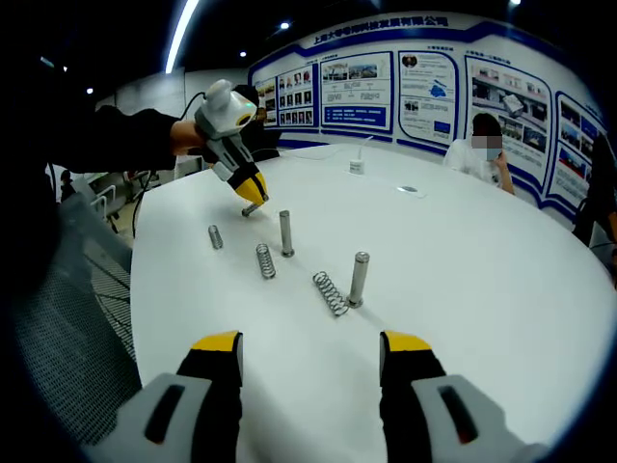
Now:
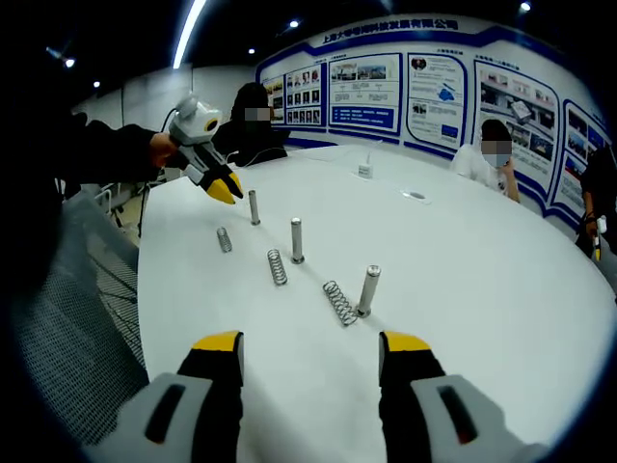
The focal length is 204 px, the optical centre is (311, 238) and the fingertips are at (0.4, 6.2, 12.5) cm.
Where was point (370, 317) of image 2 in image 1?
[363, 308]
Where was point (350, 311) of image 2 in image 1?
[341, 301]
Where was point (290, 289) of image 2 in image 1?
[279, 282]
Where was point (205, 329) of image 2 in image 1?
[201, 328]
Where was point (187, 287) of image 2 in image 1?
[179, 285]
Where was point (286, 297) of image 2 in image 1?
[277, 291]
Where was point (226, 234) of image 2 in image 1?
[217, 232]
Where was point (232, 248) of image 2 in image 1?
[223, 245]
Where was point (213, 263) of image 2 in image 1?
[204, 261]
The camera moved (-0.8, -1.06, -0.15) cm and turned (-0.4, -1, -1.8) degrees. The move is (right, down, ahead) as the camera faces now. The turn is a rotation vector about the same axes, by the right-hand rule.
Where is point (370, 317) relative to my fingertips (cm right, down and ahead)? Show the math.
In image 1: (363, 308)
Lens distortion: small
Without the rotation = (363, 308) rotated by (0.4, 1, 1.8) degrees = (364, 308)
Disparity in y = 308 − 317 = -9 px, too small to triangulate
Depth by eye ≈ 18.2 cm
Right of the camera ≈ 5.7 cm
Down from the camera ≈ 7.8 cm
Offset = (right, down, depth) − fingertips = (5.7, 7.8, 18.2) − (0.4, 6.2, 12.5) = (5.3, 1.6, 5.7) cm
Between the fingers? no
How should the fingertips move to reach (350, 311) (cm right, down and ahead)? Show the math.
In image 1: (341, 301)
Lens distortion: too large to triangulate
Depth by eye ≈ 18.1 cm
Right of the camera ≈ 3.6 cm
Down from the camera ≈ 6.9 cm
Offset = (right, down, depth) − fingertips = (3.6, 6.9, 18.1) − (0.4, 6.2, 12.5) = (3.2, 0.7, 5.6) cm
Between the fingers? no
